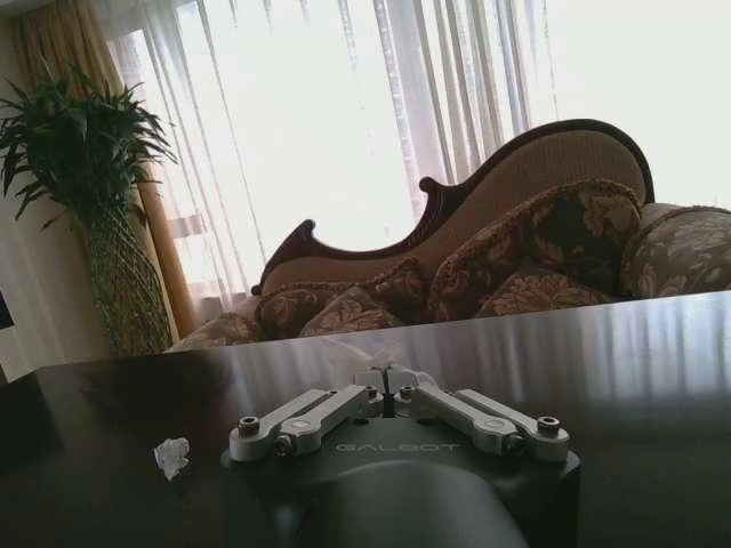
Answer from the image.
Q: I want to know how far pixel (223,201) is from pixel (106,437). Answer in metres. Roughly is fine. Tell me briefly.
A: As the crow flies, pixel (223,201) to pixel (106,437) is 2.3 m.
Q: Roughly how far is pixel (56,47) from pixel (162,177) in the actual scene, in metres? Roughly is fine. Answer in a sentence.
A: A straight line from pixel (56,47) to pixel (162,177) would be 0.9 m long.
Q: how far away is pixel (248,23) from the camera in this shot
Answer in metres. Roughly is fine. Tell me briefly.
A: The camera's distance to pixel (248,23) comes out to 2.4 m.
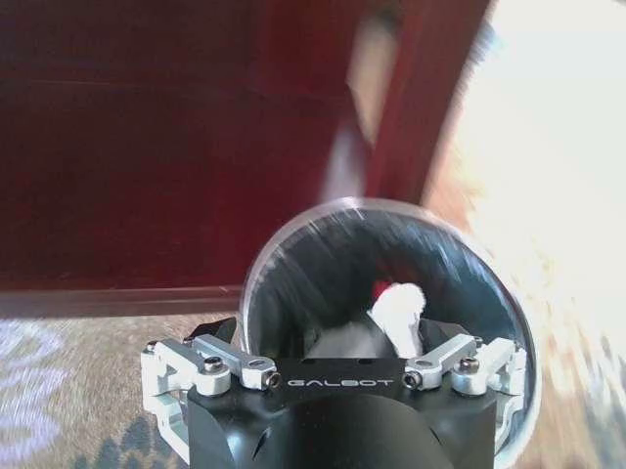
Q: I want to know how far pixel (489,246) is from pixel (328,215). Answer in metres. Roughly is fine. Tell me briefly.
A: As the crow flies, pixel (489,246) to pixel (328,215) is 0.5 m.
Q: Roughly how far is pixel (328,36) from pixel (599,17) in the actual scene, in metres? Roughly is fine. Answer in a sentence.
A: A straight line from pixel (328,36) to pixel (599,17) would be 1.3 m long.
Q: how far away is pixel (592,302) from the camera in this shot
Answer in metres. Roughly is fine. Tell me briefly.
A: The camera's distance to pixel (592,302) comes out to 0.6 m.
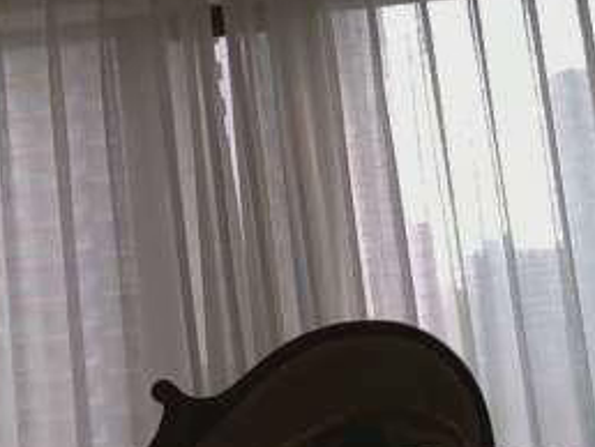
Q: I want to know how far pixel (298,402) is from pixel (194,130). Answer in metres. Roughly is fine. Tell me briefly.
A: As the crow flies, pixel (298,402) to pixel (194,130) is 1.1 m.
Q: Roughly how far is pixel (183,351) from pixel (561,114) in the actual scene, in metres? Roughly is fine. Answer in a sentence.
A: A straight line from pixel (183,351) to pixel (561,114) would be 1.5 m long.
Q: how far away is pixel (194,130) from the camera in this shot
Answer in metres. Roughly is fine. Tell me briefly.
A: The camera's distance to pixel (194,130) comes out to 3.0 m.
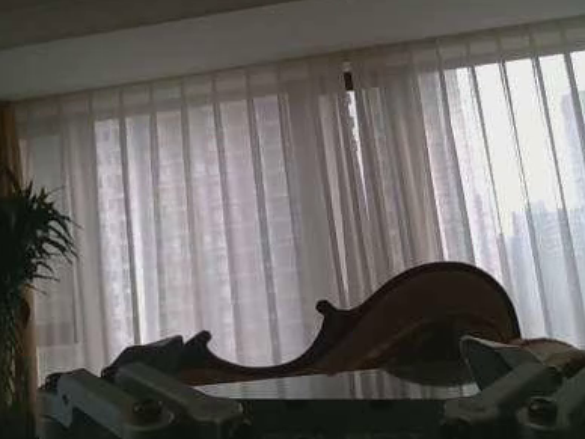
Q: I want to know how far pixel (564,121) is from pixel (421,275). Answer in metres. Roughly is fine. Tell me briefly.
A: As the crow flies, pixel (564,121) to pixel (421,275) is 1.4 m.
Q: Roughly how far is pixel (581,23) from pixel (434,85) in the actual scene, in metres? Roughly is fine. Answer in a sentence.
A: A straight line from pixel (581,23) to pixel (434,85) would be 0.9 m long.
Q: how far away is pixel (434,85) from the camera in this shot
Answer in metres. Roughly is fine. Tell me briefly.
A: The camera's distance to pixel (434,85) comes out to 3.3 m.
